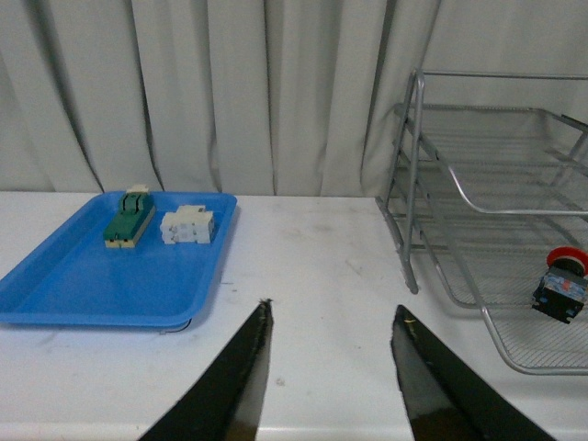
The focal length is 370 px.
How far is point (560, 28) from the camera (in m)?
0.56
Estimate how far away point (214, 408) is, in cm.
6.3
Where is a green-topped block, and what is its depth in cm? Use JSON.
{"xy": [129, 219], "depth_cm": 59.1}
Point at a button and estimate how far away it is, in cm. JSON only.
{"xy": [562, 288], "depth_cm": 33.7}
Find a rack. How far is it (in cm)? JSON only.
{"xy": [415, 175], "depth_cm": 49.2}
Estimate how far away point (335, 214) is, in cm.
67.7
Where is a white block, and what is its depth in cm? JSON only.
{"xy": [187, 226], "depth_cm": 57.1}
